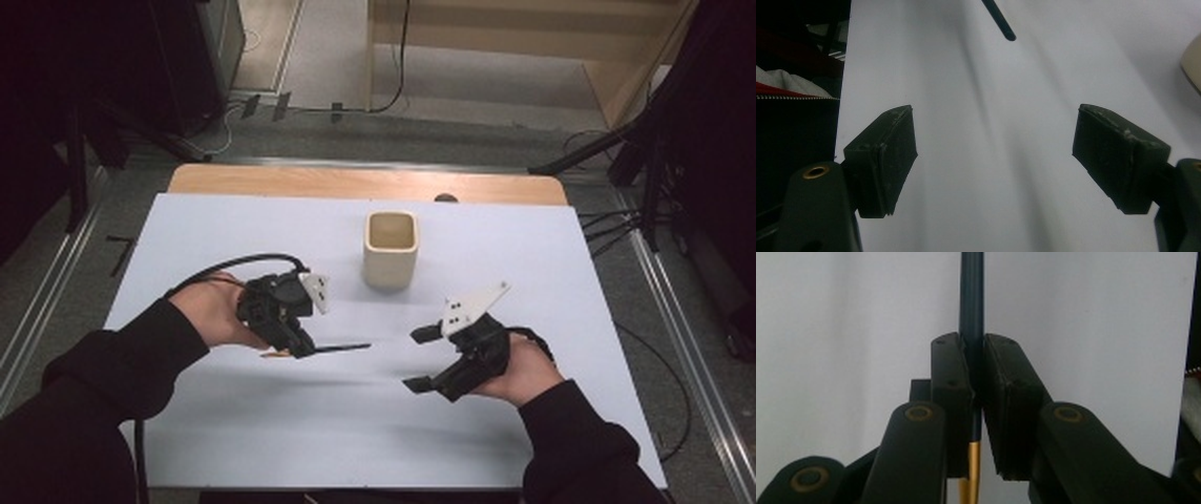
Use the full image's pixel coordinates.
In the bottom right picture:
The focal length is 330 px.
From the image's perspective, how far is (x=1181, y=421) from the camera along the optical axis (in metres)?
0.271

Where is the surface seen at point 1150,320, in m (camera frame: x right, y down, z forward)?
(0.102, -0.035, 0.211)

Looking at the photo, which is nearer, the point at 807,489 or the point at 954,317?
the point at 807,489

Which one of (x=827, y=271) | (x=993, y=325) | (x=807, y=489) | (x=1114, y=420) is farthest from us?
(x=1114, y=420)

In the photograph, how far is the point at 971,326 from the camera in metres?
0.093

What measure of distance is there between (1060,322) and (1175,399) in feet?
0.294

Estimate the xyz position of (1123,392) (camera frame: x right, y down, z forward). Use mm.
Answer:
(85, 8, 210)

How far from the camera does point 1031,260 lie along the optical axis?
7.39 inches

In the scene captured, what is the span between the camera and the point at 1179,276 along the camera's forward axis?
21.3 centimetres

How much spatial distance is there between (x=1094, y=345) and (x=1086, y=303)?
0.025 meters

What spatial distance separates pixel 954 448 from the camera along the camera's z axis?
0.252ft

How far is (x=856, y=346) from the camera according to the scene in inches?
6.59

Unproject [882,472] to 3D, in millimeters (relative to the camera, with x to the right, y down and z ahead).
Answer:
(-16, 16, 54)

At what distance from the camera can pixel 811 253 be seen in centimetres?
15.7

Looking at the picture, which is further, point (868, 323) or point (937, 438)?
point (868, 323)

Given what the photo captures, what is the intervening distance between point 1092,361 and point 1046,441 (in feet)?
0.473

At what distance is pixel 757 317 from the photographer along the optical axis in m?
0.154

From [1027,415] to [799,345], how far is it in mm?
133

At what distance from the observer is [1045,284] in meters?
0.191

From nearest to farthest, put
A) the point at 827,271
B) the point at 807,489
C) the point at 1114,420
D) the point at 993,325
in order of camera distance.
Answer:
the point at 807,489
the point at 827,271
the point at 993,325
the point at 1114,420

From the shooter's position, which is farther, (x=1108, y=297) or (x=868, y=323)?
(x=1108, y=297)

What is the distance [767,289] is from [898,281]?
66mm

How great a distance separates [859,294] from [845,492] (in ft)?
0.429
